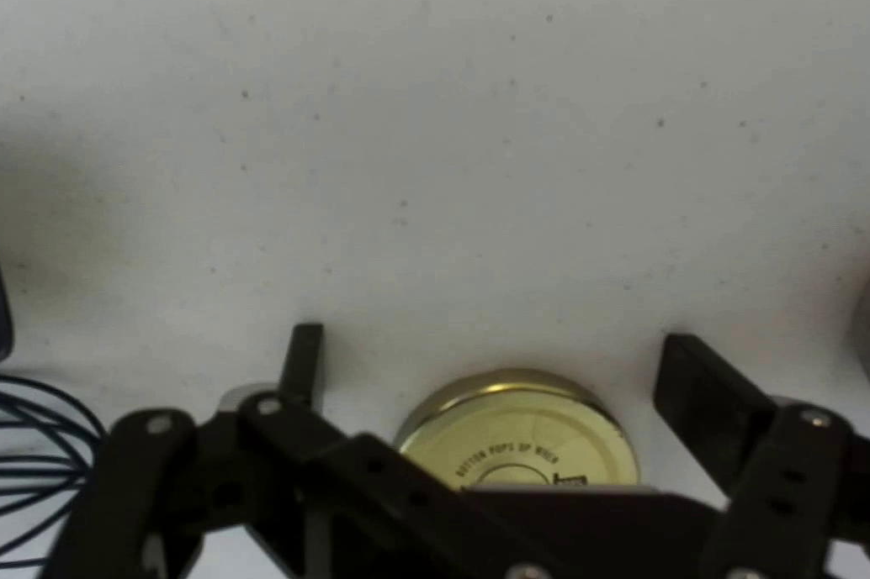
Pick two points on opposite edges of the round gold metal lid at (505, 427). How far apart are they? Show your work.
True span ≈ 5.8 cm
Edges: (400, 430), (617, 425)
Span in pixels = √((617 - 400)² + (430 - 425)²) = 217 px
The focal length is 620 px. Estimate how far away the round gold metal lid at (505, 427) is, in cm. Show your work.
Depth = focal length · true span / span in pixels = 620 · 5.8 / 217 = 16.6 cm
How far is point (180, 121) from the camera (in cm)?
14.3
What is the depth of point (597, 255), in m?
0.155
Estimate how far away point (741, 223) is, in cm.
15.3
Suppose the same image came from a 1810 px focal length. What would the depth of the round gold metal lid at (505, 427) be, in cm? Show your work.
Depth = focal length · true span / span in pixels = 1810 · 5.8 / 217 = 48.4 cm
